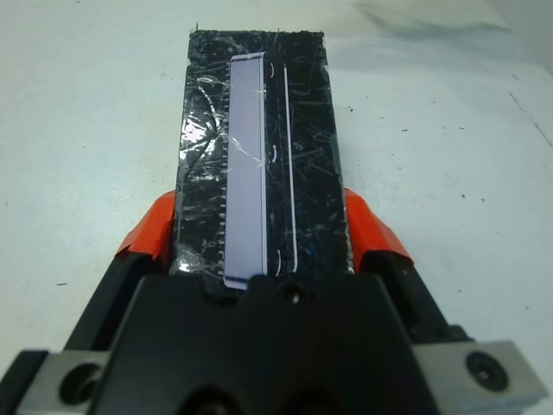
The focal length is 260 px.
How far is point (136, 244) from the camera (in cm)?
8.4
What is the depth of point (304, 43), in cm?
12.1
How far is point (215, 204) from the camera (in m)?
0.096
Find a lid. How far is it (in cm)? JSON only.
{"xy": [258, 147], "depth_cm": 10.4}
